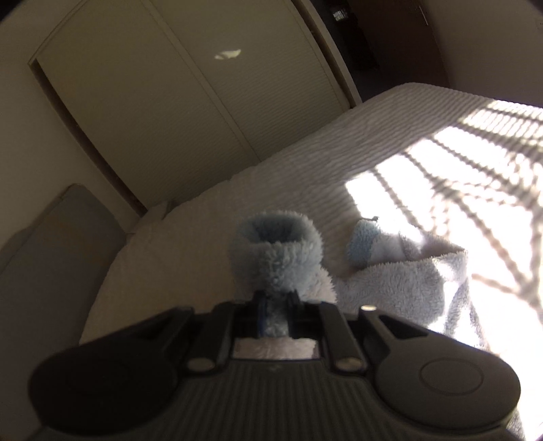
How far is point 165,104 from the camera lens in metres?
1.392

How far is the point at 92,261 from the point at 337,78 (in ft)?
6.214

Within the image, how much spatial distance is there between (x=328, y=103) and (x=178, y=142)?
3.569 ft

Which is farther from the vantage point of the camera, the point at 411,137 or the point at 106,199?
the point at 106,199

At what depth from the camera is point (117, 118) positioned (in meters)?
1.355

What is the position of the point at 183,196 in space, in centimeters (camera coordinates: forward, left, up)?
(179.1, 69.1, 27.2)

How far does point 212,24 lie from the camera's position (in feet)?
3.752

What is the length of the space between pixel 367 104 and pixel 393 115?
0.257 m

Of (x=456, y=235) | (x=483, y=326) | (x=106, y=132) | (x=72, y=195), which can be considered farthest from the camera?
(x=106, y=132)

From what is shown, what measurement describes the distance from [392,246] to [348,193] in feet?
1.112

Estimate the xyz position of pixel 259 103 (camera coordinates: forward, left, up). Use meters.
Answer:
(1.528, 0.107, 0.866)

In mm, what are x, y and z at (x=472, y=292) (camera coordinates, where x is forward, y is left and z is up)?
(307, -319, -96)

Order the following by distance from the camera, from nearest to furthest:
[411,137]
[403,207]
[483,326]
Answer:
[483,326] < [403,207] < [411,137]

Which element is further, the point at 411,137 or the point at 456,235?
the point at 411,137

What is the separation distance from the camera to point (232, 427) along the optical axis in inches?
1.48

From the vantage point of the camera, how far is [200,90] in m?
1.392

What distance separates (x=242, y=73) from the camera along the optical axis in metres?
1.381

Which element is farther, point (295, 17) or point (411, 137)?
point (295, 17)

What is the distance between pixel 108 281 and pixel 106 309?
0.568ft

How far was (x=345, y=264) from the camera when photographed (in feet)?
1.829

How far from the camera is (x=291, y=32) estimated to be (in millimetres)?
1259

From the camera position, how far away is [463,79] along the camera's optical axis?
1334 millimetres

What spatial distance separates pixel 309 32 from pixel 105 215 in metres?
1.748
